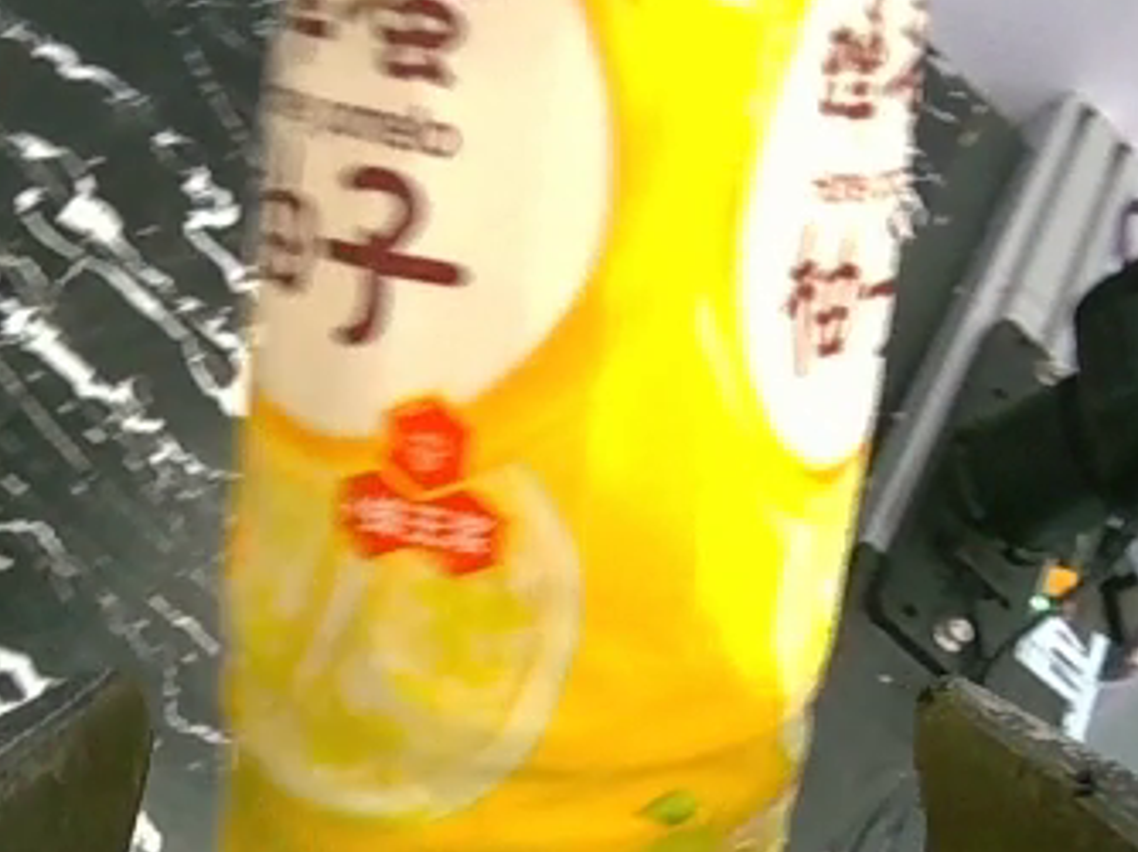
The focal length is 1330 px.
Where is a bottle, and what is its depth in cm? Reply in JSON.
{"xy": [580, 202], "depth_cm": 10.8}
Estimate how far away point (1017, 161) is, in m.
0.733
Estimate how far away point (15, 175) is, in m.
0.426
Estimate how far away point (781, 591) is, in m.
0.128
